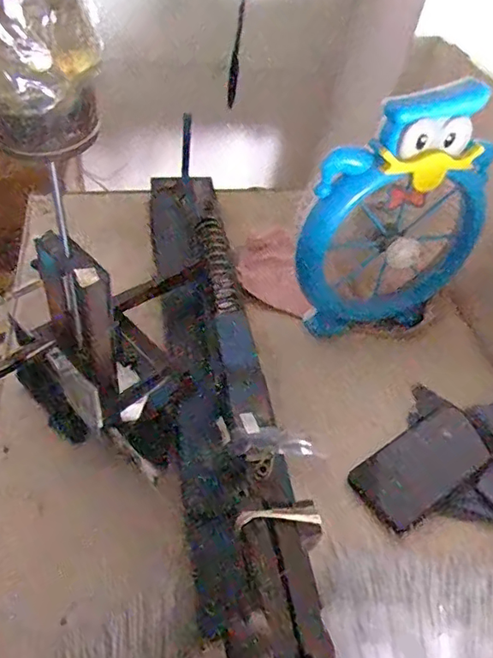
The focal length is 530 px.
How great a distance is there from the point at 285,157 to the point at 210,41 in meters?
0.354

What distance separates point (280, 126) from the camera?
1.230m

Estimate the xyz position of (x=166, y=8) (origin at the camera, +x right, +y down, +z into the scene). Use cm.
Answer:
(-13.6, -54.6, 86.6)

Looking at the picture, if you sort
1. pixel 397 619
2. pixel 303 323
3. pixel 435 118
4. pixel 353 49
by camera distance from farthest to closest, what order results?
pixel 353 49 > pixel 303 323 > pixel 435 118 > pixel 397 619

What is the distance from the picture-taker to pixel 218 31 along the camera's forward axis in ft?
3.367

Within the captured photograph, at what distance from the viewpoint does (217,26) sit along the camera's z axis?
1014 millimetres

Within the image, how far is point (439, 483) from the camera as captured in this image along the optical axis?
22.57 inches

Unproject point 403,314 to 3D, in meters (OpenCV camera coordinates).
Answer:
(0.211, -0.020, 0.729)

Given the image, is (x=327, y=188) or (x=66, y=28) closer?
(x=66, y=28)

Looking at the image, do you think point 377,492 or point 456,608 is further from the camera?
point 377,492

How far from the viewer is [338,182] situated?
1.889 ft

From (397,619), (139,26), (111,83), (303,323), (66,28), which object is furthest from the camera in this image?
(111,83)

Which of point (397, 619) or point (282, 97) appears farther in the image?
point (282, 97)

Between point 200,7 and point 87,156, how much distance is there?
411 mm

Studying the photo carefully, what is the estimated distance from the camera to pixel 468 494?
0.568m

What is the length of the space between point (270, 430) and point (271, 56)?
2.919ft

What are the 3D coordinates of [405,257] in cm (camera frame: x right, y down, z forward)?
(18.3, -8.4, 62.2)

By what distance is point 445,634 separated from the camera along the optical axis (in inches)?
14.45

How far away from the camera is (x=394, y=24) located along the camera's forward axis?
108.5 centimetres

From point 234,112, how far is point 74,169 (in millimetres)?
382

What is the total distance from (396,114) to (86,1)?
380 mm

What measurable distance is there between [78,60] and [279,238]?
0.574 meters

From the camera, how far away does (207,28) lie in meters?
0.996
